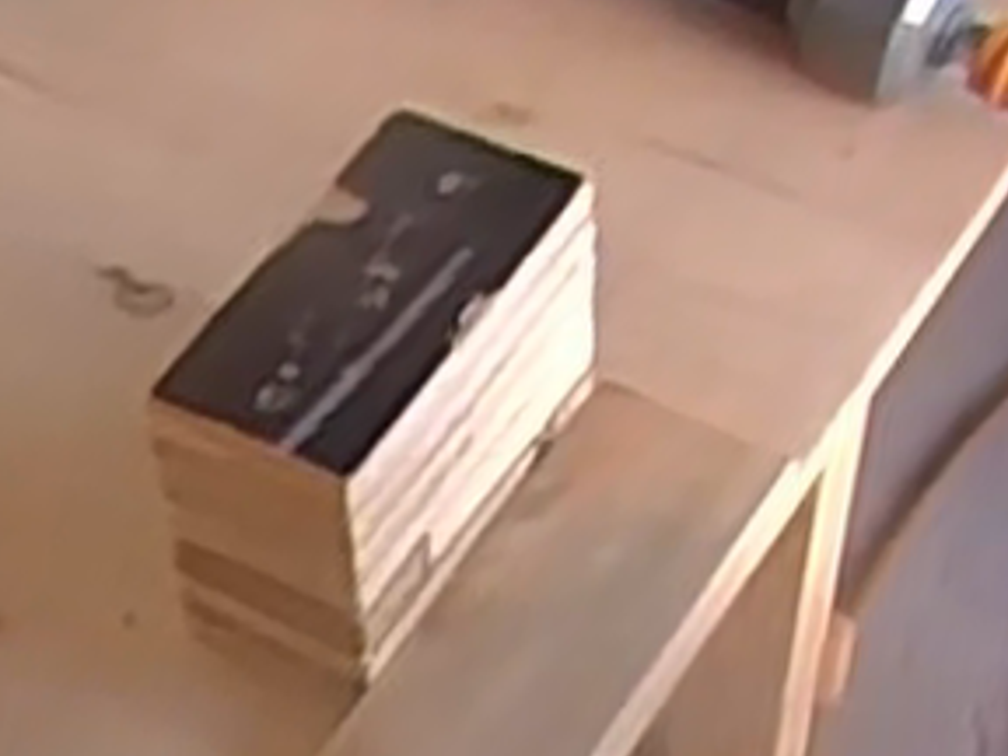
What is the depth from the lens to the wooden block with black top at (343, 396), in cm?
67.4
